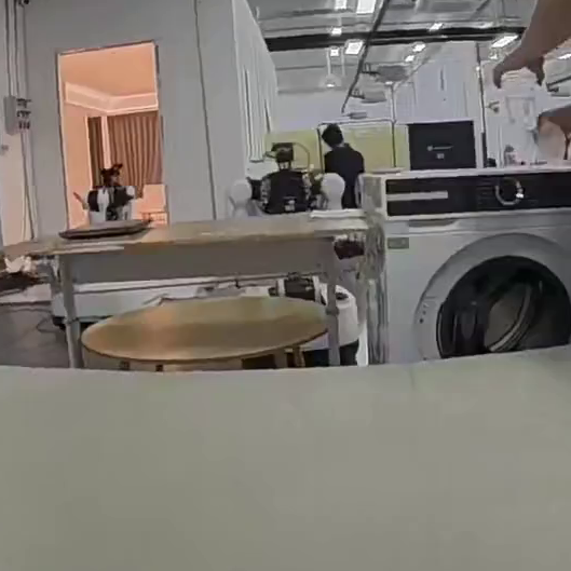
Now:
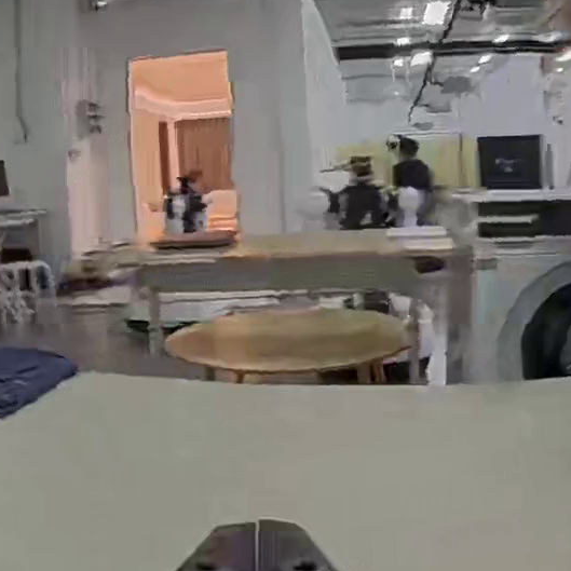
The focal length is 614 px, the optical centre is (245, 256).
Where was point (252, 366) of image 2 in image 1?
[172, 356]
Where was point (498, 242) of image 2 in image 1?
[410, 220]
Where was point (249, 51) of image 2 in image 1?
[179, 43]
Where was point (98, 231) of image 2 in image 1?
[30, 228]
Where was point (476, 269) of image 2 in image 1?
[387, 248]
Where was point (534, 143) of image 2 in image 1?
[467, 129]
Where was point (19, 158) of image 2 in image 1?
out of view
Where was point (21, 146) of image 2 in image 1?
out of view
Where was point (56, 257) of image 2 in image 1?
out of view
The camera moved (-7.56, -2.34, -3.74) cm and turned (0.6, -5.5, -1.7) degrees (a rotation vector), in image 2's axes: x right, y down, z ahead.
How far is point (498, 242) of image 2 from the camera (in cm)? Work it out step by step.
In image 1: (410, 220)
Lens distortion: too large to triangulate
Depth ~ 133.8 cm
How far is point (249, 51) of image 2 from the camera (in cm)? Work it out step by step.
In image 1: (179, 43)
Lens distortion: too large to triangulate
Depth ~ 626.9 cm
